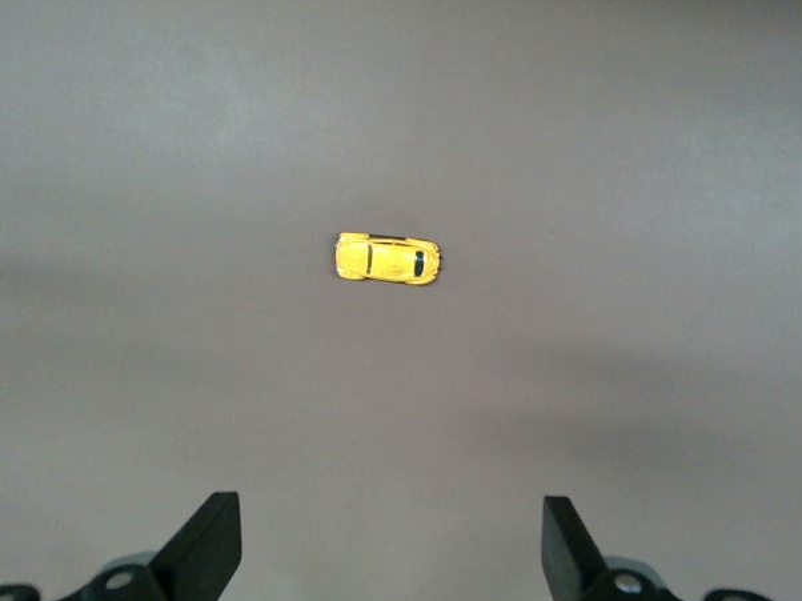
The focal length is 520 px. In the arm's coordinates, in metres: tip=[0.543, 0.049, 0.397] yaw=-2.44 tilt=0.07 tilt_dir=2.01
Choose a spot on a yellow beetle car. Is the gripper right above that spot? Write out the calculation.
Yellow beetle car: at (406, 260)
Going straight down, the gripper lands at: (422, 306)
Error right in the picture: about -0.013 m
Error up in the picture: about 0.053 m
Picture right, in the arm's axes = (cos(yaw), sin(yaw)) = (cos(-2.44), sin(-2.44)) = (-0.764, -0.645)
Picture up, in the arm's axes = (-sin(yaw), cos(yaw)) = (0.645, -0.764)
Move = error right * picture right + error up * picture up = -0.013 * (-0.764, -0.645) + 0.053 * (0.645, -0.764) = (0.044, -0.032) m
New position = tip + move = (0.543, 0.049) + (0.044, -0.032) = (0.587, 0.017) m
Length of the move = sqrt(0.044^2 + (-0.032)^2) = 0.054 m
Lined up (within 0.02 m)? 0.054 >= 0.02, so no
